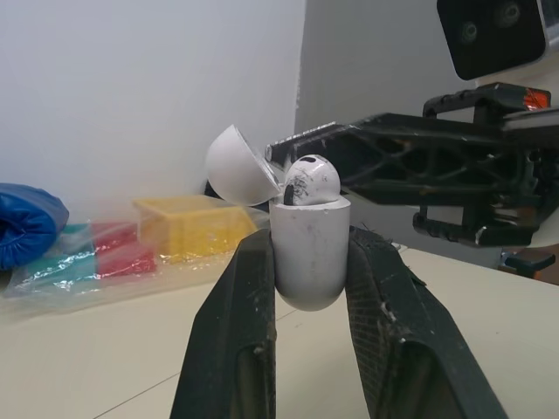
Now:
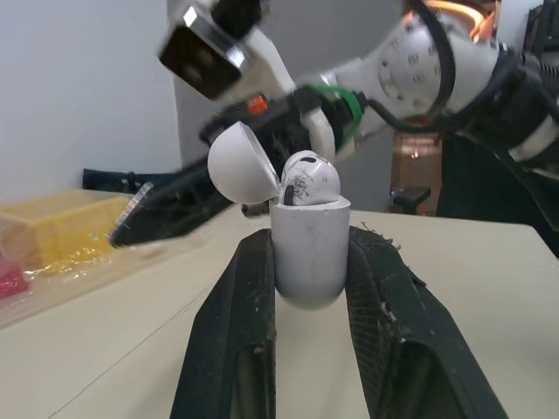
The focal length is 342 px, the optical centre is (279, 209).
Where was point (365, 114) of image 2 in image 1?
moved
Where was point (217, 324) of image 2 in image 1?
on the gripper
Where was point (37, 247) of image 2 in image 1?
[170, 237]
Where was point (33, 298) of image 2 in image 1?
[161, 279]
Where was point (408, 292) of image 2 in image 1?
on the gripper
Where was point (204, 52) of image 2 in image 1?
moved
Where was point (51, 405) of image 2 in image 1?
[173, 368]
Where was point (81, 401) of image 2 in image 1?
hidden
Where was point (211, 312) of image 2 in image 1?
on the gripper
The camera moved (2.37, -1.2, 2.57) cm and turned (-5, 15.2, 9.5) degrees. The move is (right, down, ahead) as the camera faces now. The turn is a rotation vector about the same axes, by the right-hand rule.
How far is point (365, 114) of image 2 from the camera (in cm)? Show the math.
Match in image 1: it moved, so can't triangulate
Depth ≈ 23.6 cm
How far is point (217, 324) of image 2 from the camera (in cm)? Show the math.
Match in image 1: it moves with the camera, so can't triangulate
Depth ≈ 6.3 cm
